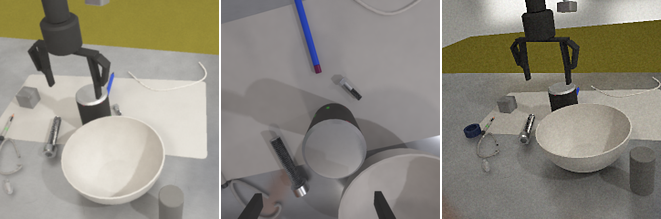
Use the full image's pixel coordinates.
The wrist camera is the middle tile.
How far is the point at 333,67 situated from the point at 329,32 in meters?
0.054

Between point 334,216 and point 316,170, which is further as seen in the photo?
point 334,216

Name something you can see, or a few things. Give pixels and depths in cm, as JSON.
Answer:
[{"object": "bolt", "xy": [290, 168], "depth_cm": 28.0}, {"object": "pen", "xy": [307, 36], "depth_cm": 24.7}, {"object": "bowl", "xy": [397, 184], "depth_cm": 30.6}, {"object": "can", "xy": [334, 143], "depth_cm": 17.7}]

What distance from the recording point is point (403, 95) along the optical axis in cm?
27.5

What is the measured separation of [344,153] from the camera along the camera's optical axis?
179mm

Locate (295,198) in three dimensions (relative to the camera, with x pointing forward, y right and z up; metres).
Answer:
(0.323, -0.070, -0.179)

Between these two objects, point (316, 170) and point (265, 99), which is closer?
point (316, 170)

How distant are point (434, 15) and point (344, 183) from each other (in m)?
0.326

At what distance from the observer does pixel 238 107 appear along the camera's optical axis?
28.4 centimetres

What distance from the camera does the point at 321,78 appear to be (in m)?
0.271

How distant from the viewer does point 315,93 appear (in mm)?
276

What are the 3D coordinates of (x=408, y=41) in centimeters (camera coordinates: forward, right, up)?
(25.7, 12.5, 10.8)

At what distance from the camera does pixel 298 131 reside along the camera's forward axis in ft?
0.955

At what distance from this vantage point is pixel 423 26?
0.252 m

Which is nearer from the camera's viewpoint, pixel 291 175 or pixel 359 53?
pixel 359 53

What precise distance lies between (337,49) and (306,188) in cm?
24.6

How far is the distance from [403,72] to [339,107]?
0.410 feet

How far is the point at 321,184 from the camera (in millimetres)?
315
